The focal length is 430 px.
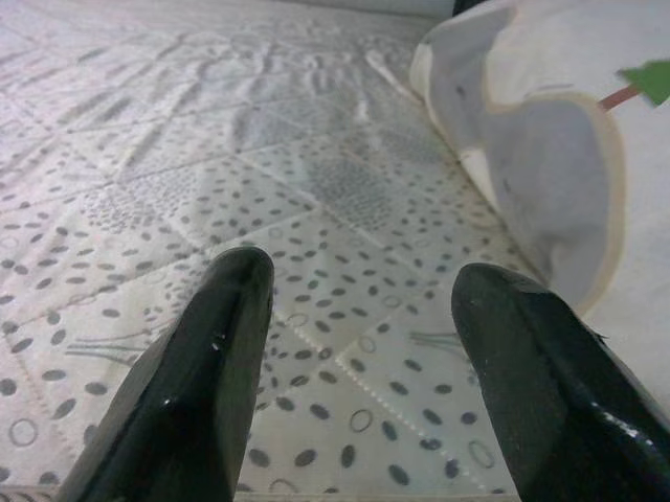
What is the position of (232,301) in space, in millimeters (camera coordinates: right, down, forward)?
(-18, 9, 75)

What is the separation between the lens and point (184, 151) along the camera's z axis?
14.28 inches

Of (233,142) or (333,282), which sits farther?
(233,142)

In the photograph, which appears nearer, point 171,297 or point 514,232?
point 171,297

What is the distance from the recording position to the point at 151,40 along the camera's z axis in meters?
0.67

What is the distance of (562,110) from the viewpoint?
0.27 metres

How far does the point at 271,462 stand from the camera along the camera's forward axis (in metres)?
0.16

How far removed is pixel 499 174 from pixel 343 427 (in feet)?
0.77

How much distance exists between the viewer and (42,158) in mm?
322

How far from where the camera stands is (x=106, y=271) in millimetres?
231

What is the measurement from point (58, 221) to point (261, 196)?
0.426ft

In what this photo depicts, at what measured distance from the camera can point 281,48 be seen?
0.74 meters

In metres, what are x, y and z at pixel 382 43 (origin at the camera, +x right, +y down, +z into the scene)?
(0.096, -0.444, 0.907)

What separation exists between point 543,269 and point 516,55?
18.1cm

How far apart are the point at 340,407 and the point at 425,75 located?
0.47 m

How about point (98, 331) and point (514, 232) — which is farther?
point (514, 232)

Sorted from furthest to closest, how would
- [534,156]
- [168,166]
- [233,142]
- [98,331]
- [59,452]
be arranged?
[233,142] → [168,166] → [534,156] → [98,331] → [59,452]

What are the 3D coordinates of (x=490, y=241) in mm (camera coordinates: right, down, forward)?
(116, -8, 323)

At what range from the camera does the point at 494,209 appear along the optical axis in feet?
1.20

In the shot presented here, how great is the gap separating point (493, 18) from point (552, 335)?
43.8 cm

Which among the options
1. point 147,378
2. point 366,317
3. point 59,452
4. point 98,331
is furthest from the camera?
point 366,317

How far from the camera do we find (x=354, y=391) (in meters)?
0.19
